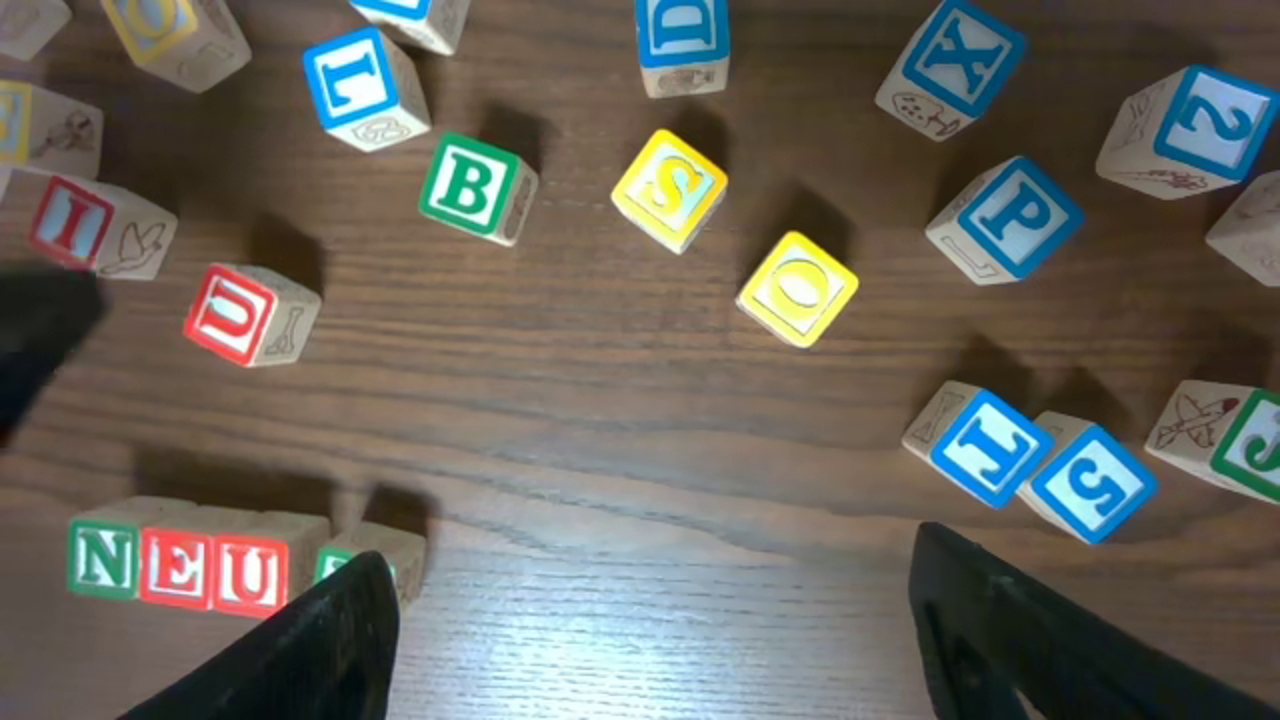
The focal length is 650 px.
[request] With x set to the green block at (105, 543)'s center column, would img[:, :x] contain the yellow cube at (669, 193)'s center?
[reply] no
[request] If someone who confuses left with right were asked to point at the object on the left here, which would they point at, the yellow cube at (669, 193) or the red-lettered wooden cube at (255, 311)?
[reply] the yellow cube
